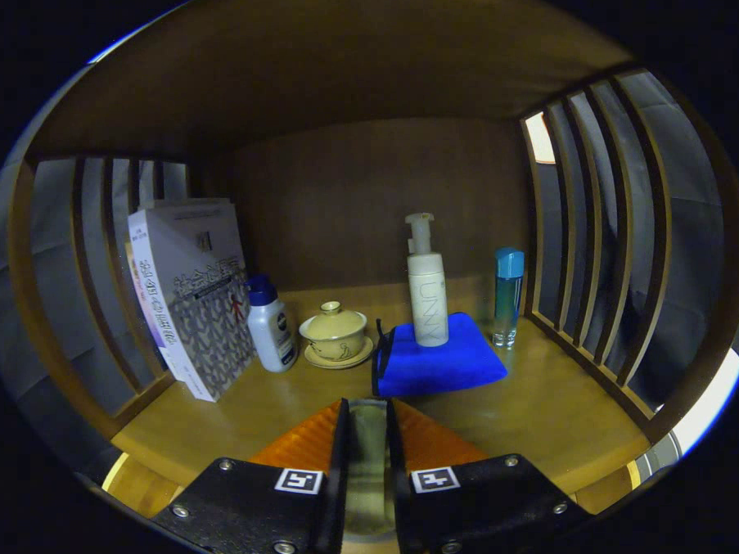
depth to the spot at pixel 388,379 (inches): 10.3
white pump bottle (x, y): 427,294
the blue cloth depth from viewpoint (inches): 10.3
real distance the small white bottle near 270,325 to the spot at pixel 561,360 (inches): 14.0
